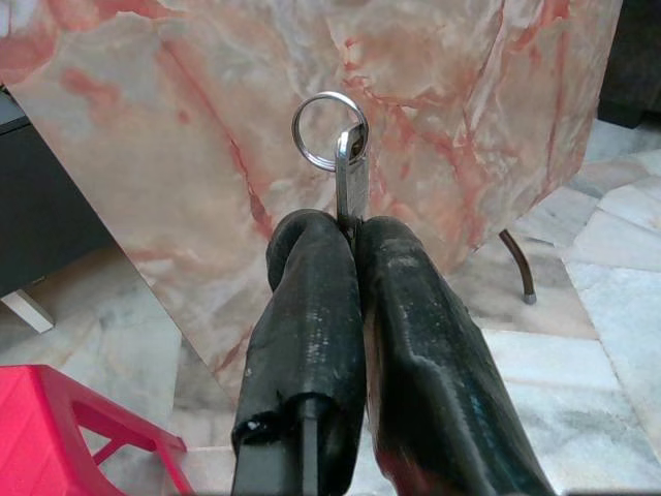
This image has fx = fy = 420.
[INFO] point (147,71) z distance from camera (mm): 339
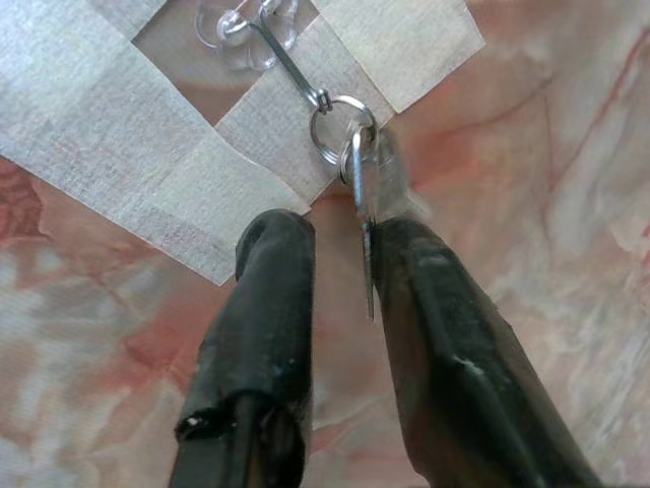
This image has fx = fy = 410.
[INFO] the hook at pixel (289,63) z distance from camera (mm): 108
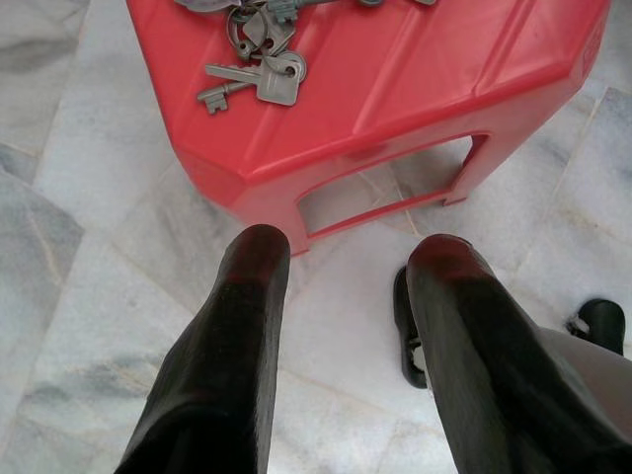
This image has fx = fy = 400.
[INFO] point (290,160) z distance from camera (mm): 222
